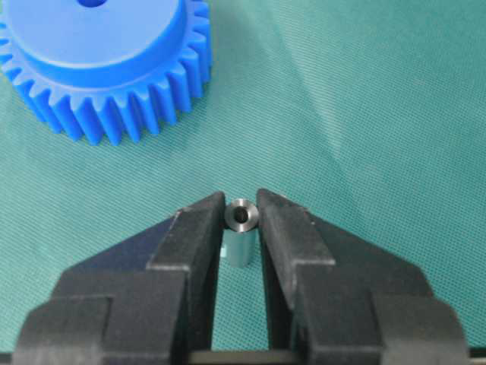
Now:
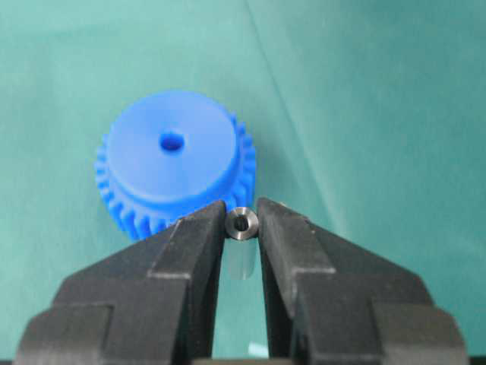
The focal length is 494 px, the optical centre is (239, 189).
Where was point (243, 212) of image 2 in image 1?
moved
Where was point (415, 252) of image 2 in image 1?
[426, 160]
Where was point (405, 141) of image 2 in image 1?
[405, 35]
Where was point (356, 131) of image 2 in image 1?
[345, 27]
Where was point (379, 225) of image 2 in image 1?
[380, 131]
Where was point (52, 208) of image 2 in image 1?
out of view
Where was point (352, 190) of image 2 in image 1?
[345, 93]
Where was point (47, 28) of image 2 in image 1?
out of view
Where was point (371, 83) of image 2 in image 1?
out of view
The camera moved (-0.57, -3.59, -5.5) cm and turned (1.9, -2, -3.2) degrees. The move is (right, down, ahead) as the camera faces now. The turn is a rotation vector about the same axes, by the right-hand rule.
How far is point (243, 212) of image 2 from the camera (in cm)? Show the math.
Same point in image 1: it moved, so can't triangulate
Depth by eye: about 15.8 cm
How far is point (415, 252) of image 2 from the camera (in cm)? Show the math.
Same point in image 1: (426, 160)
Lens distortion: small
Without the rotation = (426, 160) rotated by (-1.9, 2, 3.2) degrees = (447, 187)
Disparity in y = 187 - 252 = -65 px
Pixels from centre = 187 - 189 = -2 px
Depth = (focal length * move down - pixels from centre * move ahead) / disparity = (494 * (-3.59) - (-2) * (-5.5)) / (-65) = (-1773.46 - 11) / (-65) = -1784.46 / (-65) = 27.5 cm
